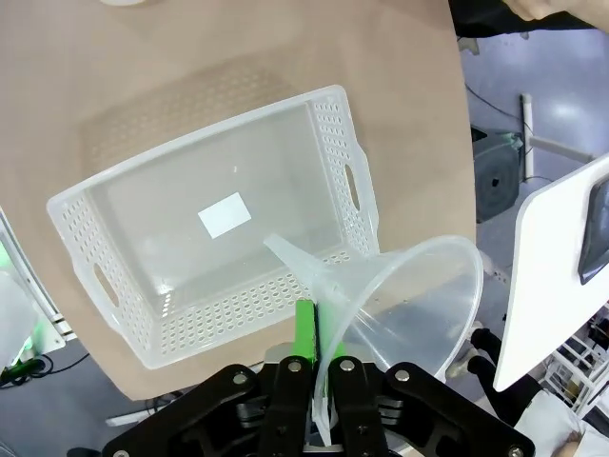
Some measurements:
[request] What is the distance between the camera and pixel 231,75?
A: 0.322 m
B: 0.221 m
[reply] A
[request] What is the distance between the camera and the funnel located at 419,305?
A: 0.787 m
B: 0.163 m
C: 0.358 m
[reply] B
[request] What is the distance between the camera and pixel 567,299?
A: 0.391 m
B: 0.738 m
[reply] B
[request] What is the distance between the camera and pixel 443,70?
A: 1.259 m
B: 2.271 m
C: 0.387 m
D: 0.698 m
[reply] C
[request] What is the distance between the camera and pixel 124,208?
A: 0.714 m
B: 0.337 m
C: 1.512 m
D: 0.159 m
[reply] B
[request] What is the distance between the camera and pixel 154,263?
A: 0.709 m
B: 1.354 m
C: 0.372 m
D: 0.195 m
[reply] C
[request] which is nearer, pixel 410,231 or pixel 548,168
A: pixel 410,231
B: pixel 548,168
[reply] A
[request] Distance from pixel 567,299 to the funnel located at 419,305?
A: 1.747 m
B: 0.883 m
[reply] B
